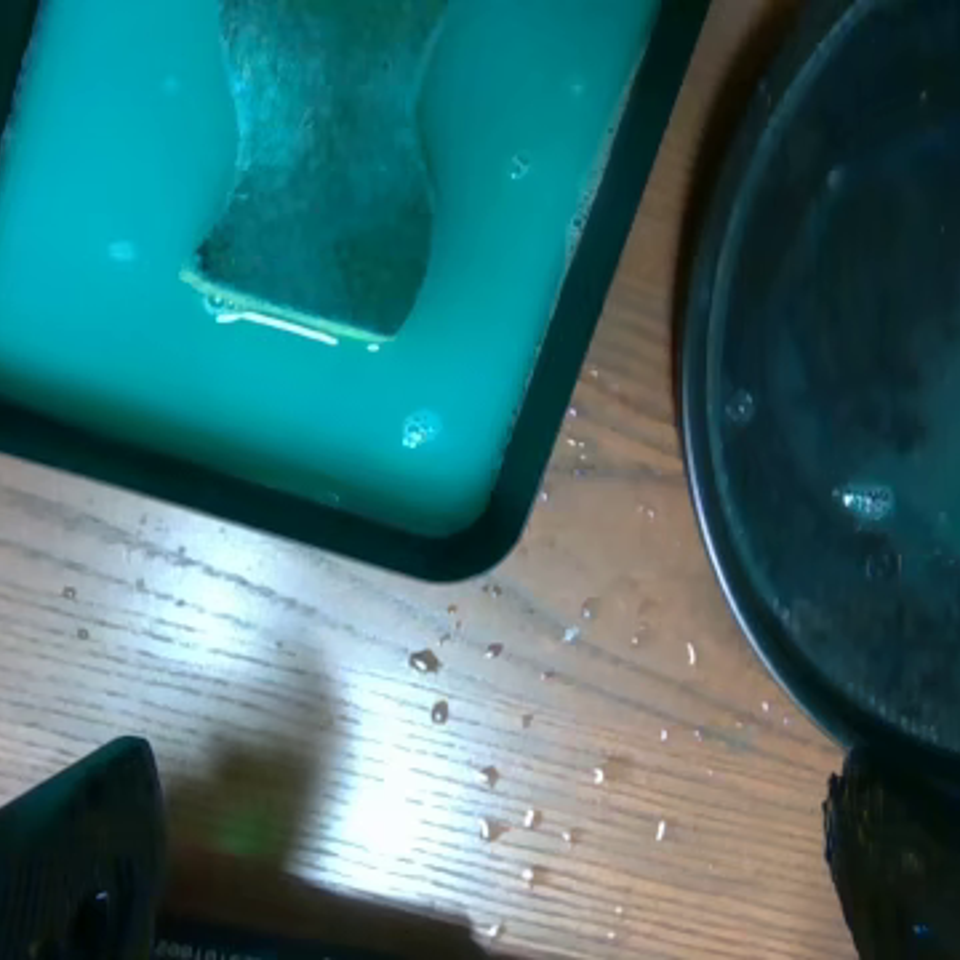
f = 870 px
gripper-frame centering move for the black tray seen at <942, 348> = 15.9 centimeters right, 2.0 centimeters down
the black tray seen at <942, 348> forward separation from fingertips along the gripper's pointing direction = 22.7 centimeters
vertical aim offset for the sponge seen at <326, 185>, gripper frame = 4.0 centimeters up
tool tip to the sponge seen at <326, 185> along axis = 18.3 centimeters
